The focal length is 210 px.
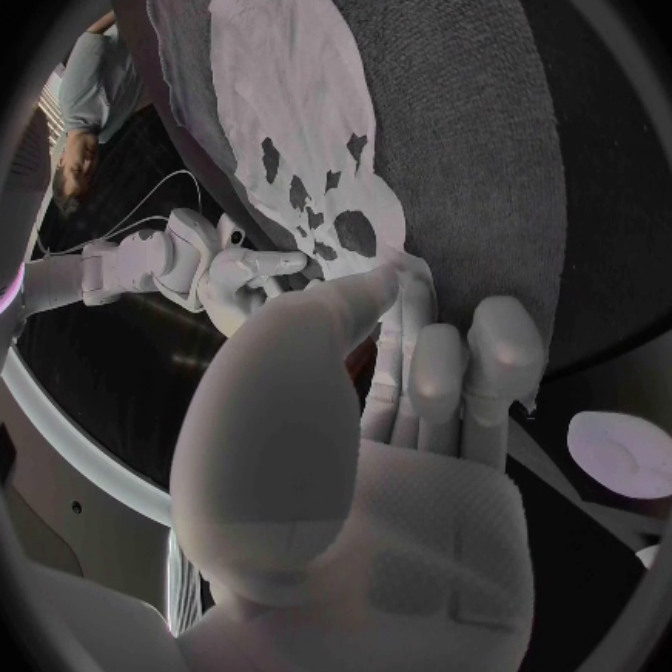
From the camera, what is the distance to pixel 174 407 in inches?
42.54

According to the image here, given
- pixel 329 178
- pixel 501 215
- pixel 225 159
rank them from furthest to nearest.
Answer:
pixel 225 159 > pixel 329 178 > pixel 501 215

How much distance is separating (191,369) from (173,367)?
0.116 m

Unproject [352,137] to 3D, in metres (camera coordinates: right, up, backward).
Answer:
(0.007, 0.071, -0.078)

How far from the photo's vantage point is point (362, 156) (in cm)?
8.3

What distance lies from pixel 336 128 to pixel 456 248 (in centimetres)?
7.1

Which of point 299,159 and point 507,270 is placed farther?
point 299,159

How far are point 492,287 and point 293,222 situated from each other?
0.187 metres

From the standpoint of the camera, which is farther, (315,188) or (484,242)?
(315,188)

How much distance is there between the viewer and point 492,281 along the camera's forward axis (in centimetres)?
7.7

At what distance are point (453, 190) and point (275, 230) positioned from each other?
248 millimetres

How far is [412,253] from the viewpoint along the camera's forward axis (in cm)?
10.9

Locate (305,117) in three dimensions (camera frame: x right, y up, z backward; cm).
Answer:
(-1.6, 8.9, -8.5)

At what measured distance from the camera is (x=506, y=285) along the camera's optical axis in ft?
0.238

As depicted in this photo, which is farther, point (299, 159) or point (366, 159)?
point (299, 159)

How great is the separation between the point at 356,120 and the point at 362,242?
72mm

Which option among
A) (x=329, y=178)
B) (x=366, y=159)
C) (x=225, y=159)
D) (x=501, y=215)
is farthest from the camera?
(x=225, y=159)

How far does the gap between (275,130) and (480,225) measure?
0.125m

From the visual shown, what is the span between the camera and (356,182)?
0.099 m

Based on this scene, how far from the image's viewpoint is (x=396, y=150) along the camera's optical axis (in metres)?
0.070

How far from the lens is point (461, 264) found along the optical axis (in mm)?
86

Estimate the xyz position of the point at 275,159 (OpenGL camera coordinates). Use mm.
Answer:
(-46, 105, -132)

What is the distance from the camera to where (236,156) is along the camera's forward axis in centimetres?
17.0
